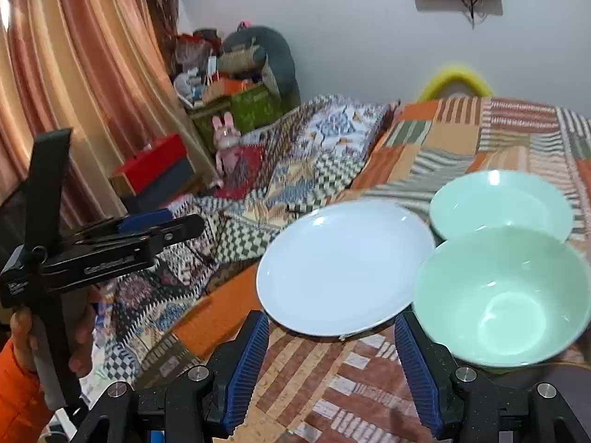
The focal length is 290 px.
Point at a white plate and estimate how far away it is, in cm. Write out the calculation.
Pixel: (339, 273)
Edges: (260, 300), (432, 236)
Size in pixels = sqrt((432 - 260)^2 + (300 - 236)^2) = 184 px
Physical size: about 19.4 cm
Depth = focal length * physical size / size in pixels = 290 * 19.4 / 184 = 30.6 cm
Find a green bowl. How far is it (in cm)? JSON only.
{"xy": [507, 296], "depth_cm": 22.3}
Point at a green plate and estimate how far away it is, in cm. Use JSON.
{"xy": [496, 197], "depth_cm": 32.9}
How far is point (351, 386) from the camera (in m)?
0.212
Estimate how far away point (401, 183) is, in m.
0.447
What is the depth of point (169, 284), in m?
0.587
